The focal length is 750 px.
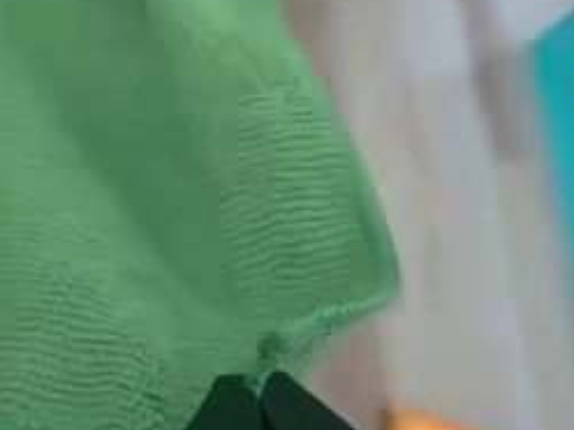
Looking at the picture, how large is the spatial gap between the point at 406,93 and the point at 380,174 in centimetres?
5.0

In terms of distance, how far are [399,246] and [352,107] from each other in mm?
62

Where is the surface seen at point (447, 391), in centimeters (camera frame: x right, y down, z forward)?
(6.4, 7.3, 31.5)

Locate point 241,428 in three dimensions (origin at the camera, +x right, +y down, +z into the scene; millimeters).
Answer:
(-5, 24, 84)

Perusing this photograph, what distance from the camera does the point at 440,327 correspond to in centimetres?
32.6

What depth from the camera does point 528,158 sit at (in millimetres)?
409

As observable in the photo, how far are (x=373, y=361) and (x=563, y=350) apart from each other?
4.98 inches

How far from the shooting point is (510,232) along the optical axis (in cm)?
37.8

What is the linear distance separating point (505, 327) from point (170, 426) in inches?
10.54

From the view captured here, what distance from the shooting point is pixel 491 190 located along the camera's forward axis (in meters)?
0.379

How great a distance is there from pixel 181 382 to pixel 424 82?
285 millimetres

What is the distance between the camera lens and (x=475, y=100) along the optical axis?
1.296 ft

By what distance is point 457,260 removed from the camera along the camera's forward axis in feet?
1.137

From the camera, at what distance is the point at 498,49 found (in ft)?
1.390

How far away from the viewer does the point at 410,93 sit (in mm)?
363

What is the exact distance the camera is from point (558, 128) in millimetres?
423

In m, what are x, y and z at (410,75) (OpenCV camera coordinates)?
(0.055, -0.064, 0.368)
